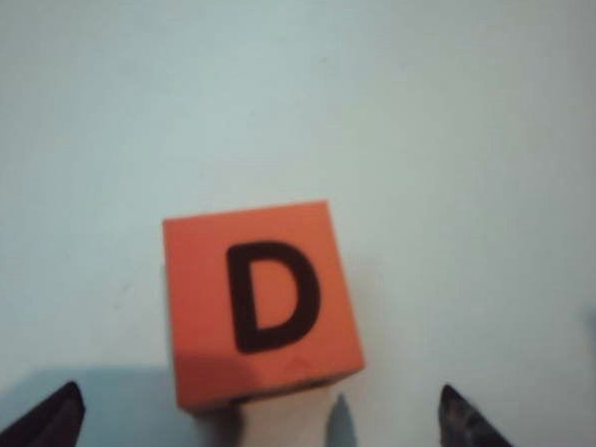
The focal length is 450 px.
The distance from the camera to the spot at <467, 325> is 18.6cm.
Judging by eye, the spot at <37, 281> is 16.9cm from the camera.
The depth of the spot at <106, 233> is 18.0cm.
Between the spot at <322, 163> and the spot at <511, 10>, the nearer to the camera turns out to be the spot at <322, 163>.
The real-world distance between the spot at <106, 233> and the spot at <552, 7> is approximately 28.6cm.
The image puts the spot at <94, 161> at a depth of 19.2cm.
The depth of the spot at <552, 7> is 27.7cm.
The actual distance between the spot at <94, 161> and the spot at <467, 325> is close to 16.8cm.
